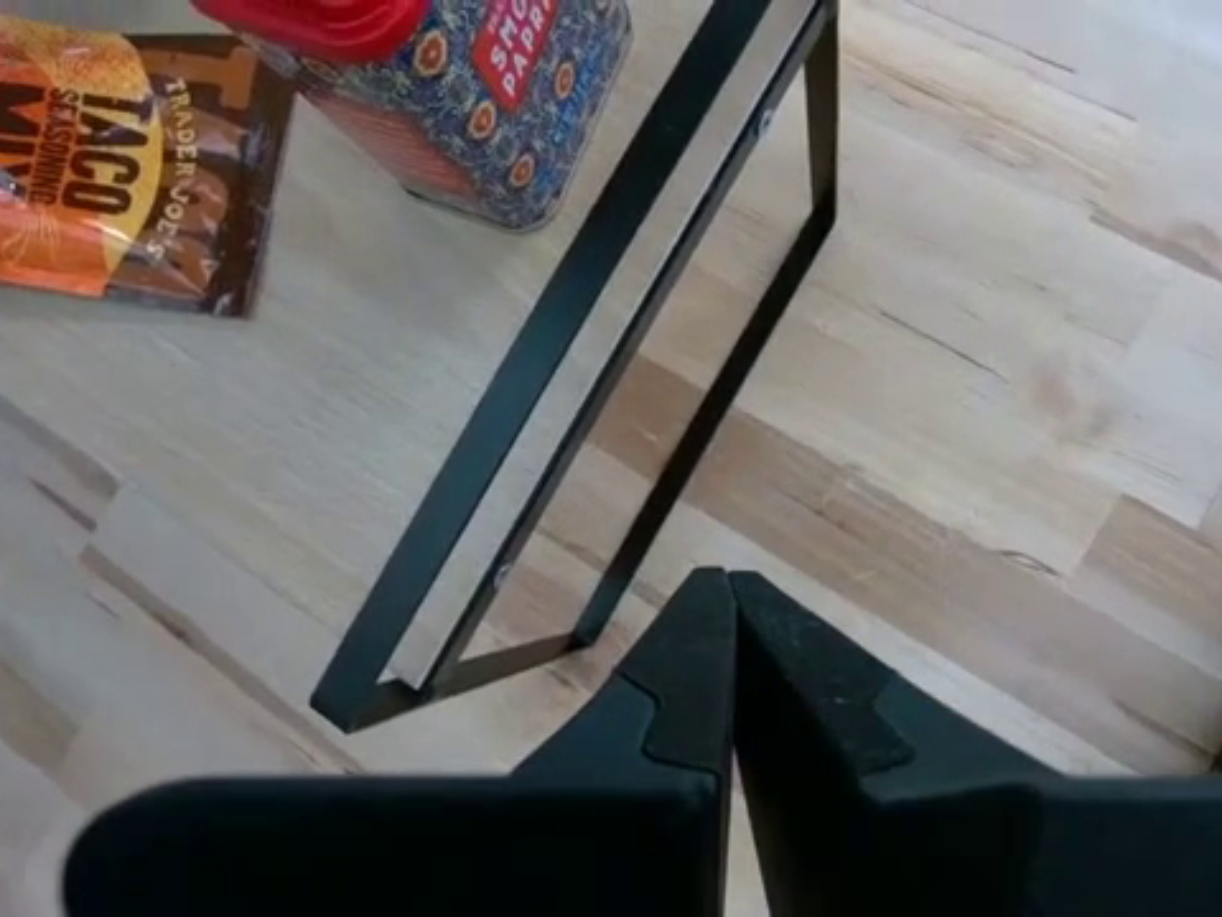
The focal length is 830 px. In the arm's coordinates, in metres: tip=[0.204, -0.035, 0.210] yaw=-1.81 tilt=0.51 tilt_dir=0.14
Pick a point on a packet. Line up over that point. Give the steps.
Packet: at (64, 159)
Where the gripper would land: (796, 569)
Gap right in the image: about -0.189 m
Gap up in the image: about 0.113 m
Image right, in the arm's axes = (cos(yaw), sin(yaw)) = (cos(-1.81), sin(-1.81)) = (-0.237, -0.972)
Image up, in the arm's axes = (-sin(yaw), cos(yaw)) = (0.972, -0.237)
Move = gap right * image right + gap up * image up = -0.189 * (-0.237, -0.972) + 0.113 * (0.972, -0.237) = (0.155, 0.157) m
New position = tip + move = (0.204, -0.035) + (0.155, 0.157) = (0.359, 0.122) m
Length of the move = sqrt(0.155^2 + 0.157^2) = 0.221 m
Lined up before the move (within 0.02 m)? 0.221 >= 0.02, so no
